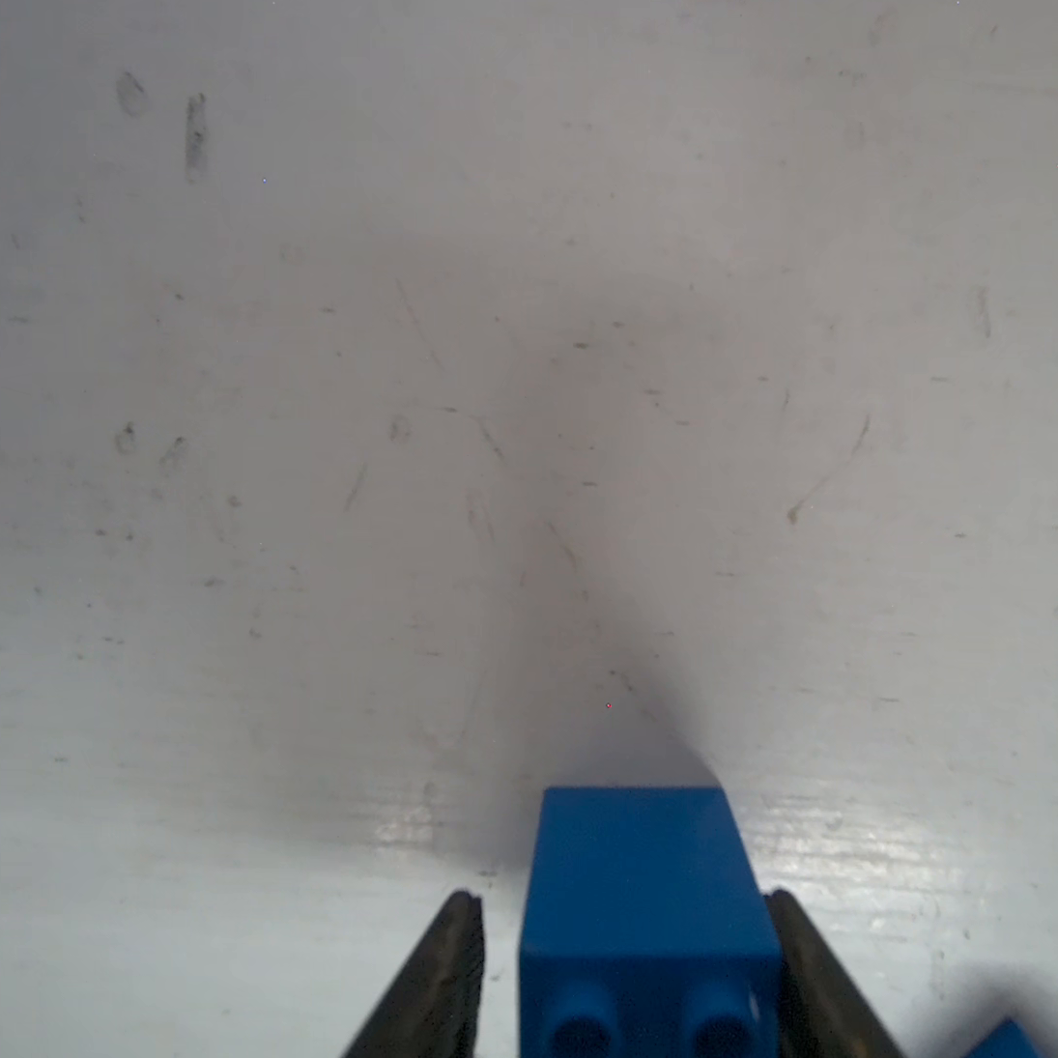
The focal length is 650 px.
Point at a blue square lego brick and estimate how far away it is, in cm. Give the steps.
Position in the image: (648, 962)
Edge pixels: (519, 966), (780, 966)
Apparent size = 780 - 519 = 261 px
Actual size ~ 3.1 cm
Depth = focal length * actual size / apparent size = 650 * 3.1 / 261 = 7.7 cm
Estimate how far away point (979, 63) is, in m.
0.097
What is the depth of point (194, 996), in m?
0.117
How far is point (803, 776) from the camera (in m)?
0.113
